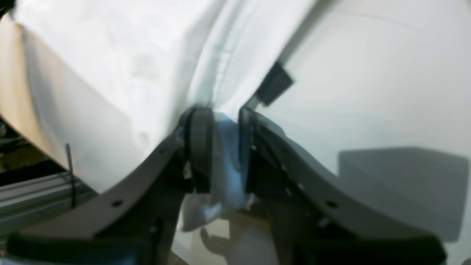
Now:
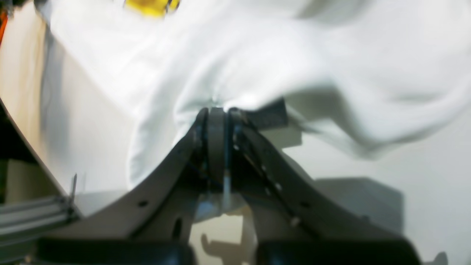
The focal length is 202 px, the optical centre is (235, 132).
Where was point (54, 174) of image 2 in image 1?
[53, 155]
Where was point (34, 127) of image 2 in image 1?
[28, 119]
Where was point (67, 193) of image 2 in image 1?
[66, 166]
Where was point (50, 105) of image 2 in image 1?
[33, 88]
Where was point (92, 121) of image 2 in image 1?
[64, 78]
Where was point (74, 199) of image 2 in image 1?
[73, 171]
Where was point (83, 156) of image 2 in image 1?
[68, 120]
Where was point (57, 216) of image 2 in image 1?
[60, 189]
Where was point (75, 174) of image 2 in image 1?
[67, 143]
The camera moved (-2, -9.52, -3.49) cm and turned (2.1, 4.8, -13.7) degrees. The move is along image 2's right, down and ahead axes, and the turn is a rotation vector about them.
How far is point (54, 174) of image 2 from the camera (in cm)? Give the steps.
Match in image 1: (53, 155)
Lens distortion: small
With the camera's turn undone = (53, 155) rotated by (-2.1, -4.8, 13.7) degrees = (18, 115)
Parallax in y = 115 - 174 = -59 px
Pixels from centre = 115 - 132 = -17 px
Depth = (focal length * move down - pixels from centre * move ahead) / parallax = (202 * (-9.52) - (-17) * (-3.49)) / (-59) = (-1923.04 - 59.33) / (-59) = -1982.37 / (-59) = 33.6 cm
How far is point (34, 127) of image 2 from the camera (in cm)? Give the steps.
Match in image 1: (28, 119)
Lens distortion: small
With the camera's turn undone = (28, 119) rotated by (-2.1, -4.8, 13.7) degrees = (1, 70)
Parallax in y = 70 - 127 = -57 px
Pixels from centre = 70 - 132 = -62 px
Depth = (focal length * move down - pixels from centre * move ahead) / parallax = (202 * (-9.52) - (-62) * (-3.49)) / (-57) = (-1923.04 - 216.38) / (-57) = -2139.42 / (-57) = 37.5 cm
